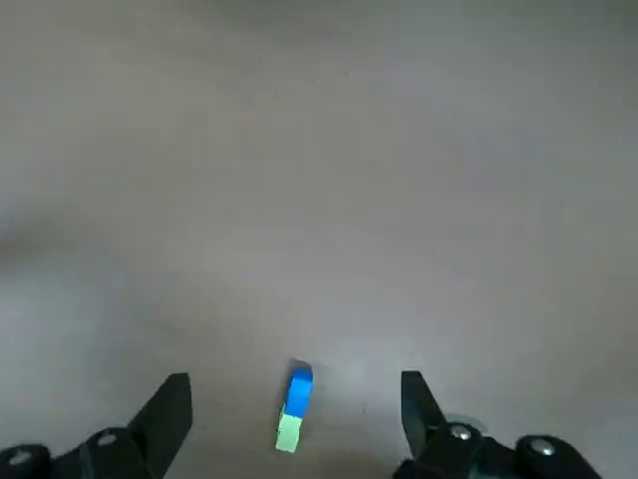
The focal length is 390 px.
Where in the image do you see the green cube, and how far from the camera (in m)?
[287,432], 0.379 m

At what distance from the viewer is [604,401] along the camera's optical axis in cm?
39.9

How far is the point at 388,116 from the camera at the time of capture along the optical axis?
0.342 meters

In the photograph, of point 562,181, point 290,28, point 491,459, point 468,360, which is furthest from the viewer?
point 468,360

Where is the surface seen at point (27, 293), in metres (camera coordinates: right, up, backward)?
(-0.275, -0.049, -0.360)

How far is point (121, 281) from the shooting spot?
36.1 centimetres

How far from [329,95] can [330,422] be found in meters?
0.318

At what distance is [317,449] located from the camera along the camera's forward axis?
1.307ft

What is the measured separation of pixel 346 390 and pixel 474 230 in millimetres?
202

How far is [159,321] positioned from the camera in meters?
0.369

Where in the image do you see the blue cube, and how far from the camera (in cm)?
(297,387), 36.5 cm

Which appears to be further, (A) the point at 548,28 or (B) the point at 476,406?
(B) the point at 476,406

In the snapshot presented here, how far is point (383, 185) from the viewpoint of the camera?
353mm

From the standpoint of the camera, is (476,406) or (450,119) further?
(476,406)

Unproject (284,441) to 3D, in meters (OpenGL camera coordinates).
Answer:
(-0.036, -0.200, -0.383)

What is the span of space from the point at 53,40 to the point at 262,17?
176 millimetres

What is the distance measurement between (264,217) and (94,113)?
0.172 meters

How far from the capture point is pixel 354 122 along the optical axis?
342 millimetres

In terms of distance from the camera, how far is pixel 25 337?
14.46 inches
